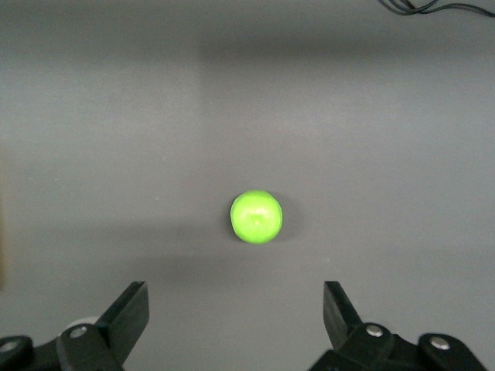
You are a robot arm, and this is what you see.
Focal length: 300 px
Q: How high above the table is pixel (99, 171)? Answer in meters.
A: 0.000 m
